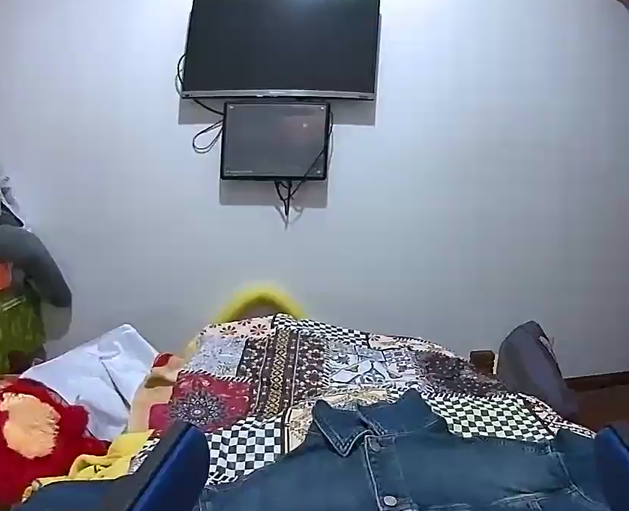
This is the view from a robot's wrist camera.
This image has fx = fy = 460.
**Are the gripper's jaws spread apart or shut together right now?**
The gripper is open.

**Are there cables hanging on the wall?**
Yes, there are.

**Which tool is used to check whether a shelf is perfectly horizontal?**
A spirit level.

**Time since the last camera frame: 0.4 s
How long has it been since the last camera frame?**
It has been 0.4 s since the last camera frame.

**Range to the surface at (244, 11)?**
1.63 metres

**Estimate how far the patterned bedspread at (325, 368) lies from the surface at (214, 370) in the physical scene.**
0.24 metres

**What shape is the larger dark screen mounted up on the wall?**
The larger screen is rectangular.

